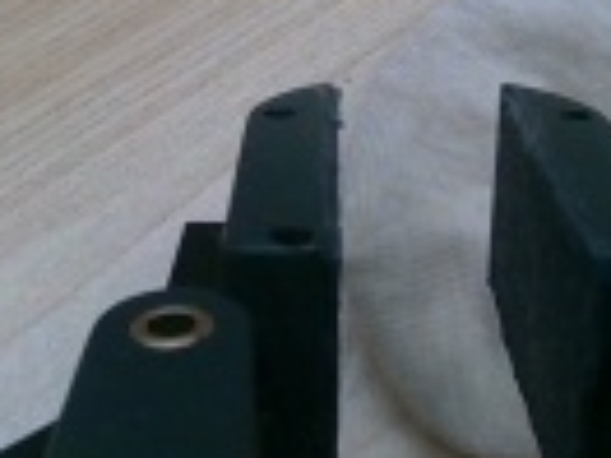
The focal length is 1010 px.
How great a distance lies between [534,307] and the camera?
92mm

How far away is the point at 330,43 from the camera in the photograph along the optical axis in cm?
17.0

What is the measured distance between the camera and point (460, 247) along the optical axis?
0.429ft

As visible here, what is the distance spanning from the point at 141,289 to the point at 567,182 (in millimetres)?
83

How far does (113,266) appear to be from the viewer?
6.10 inches

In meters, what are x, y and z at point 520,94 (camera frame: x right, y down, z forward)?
(0.024, -0.015, 0.109)

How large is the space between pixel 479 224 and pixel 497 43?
3.7cm

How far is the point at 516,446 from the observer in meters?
0.135

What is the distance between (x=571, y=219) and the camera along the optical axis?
0.080m

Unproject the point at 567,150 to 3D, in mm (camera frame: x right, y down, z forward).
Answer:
(24, -7, 91)

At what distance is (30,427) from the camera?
145mm

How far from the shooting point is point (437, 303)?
0.126m

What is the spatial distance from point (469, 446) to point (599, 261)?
0.220 feet

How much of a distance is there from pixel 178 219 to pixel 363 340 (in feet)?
0.129

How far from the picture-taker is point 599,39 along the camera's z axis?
151mm

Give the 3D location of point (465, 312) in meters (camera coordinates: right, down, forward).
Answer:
(0.020, 0.010, 0.125)

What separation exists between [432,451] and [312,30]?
7.3cm
